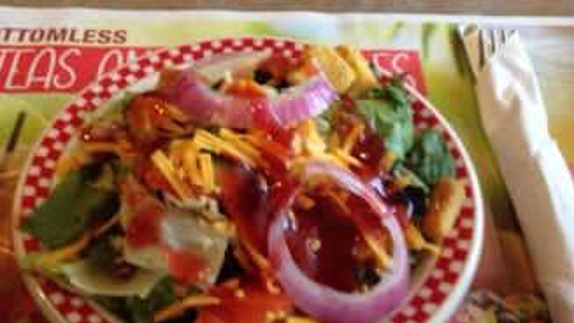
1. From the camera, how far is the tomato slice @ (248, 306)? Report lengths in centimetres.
52.3 cm
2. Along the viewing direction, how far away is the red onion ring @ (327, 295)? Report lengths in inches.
20.5 in
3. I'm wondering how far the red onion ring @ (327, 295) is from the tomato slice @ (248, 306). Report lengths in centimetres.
2.9 cm
